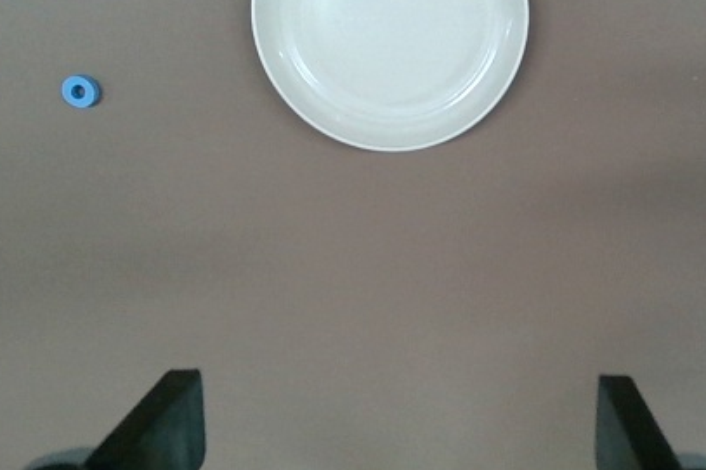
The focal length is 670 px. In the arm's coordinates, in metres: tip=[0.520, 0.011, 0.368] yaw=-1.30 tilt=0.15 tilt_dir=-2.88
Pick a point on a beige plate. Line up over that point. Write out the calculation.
Beige plate: pixel (392, 13)
Going straight down, the gripper lands at: (431, 99)
Gap right in the picture ≈ -0.029 m
Gap up in the picture ≈ 0.065 m
Picture right, in the arm's axes = (cos(yaw), sin(yaw)) = (cos(-1.30), sin(-1.30)) = (0.267, -0.964)
Picture up, in the arm's axes = (-sin(yaw), cos(yaw)) = (0.964, 0.267)
Move = gap right × picture right + gap up × picture up = -0.029 × (0.267, -0.964) + 0.065 × (0.964, 0.267) = (0.055, 0.045) m
New position = tip + move = (0.520, 0.011) + (0.055, 0.045) = (0.575, 0.056) m
Distance to move = √(0.055² + 0.045²) = 0.071 m
Lined up before the move (within 0.02 m)? 0.071 ≥ 0.02, so no
